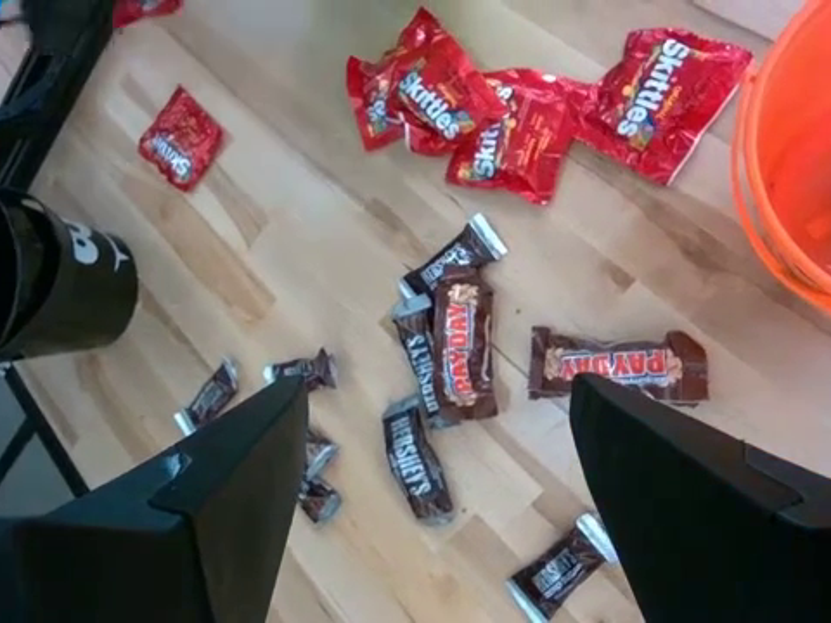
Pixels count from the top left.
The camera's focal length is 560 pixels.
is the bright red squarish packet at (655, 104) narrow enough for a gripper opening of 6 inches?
Yes.
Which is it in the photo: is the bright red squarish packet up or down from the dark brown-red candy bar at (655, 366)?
Up.
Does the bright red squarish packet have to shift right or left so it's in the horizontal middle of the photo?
Left.
